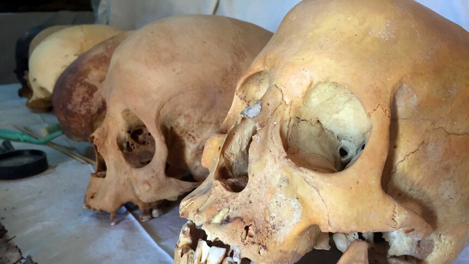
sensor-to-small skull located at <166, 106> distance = 53 centimetres
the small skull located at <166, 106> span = 18 centimetres
